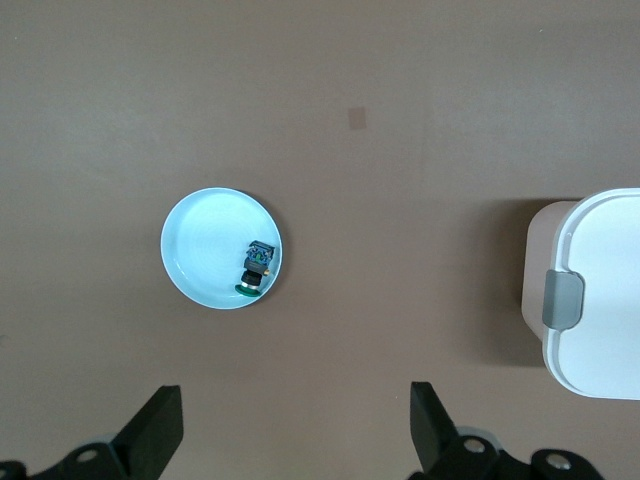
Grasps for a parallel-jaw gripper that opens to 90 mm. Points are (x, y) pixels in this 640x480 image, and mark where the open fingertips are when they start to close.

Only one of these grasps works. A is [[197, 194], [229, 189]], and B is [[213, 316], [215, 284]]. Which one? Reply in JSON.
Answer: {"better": "B", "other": "too_narrow"}

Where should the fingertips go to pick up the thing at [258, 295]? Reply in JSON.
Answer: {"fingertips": [[236, 270], [258, 304]]}

